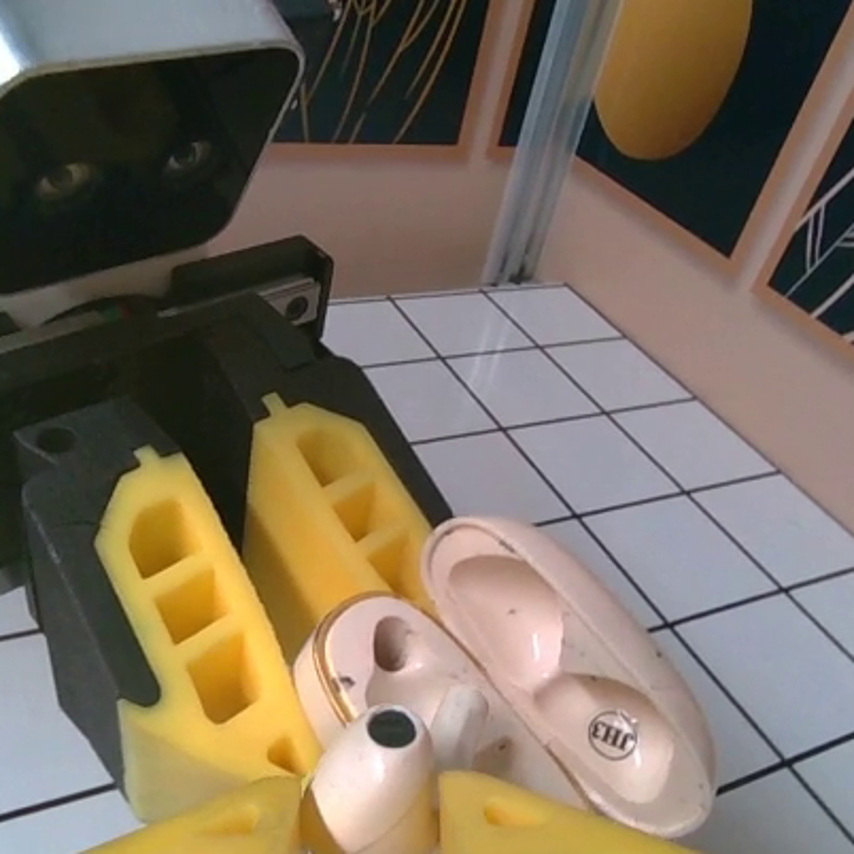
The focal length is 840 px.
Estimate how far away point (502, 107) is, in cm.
77.9
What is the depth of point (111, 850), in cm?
7.3
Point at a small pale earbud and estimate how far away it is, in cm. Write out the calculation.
Pixel: (366, 814)
Endpoints: (306, 790), (434, 790)
Span in pixels = 434 - 306 = 128 px
Physical span ~ 1.3 cm
Depth = focal length * physical span / span in pixels = 840 * 1.3 / 128 = 8.5 cm
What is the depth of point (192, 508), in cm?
12.9
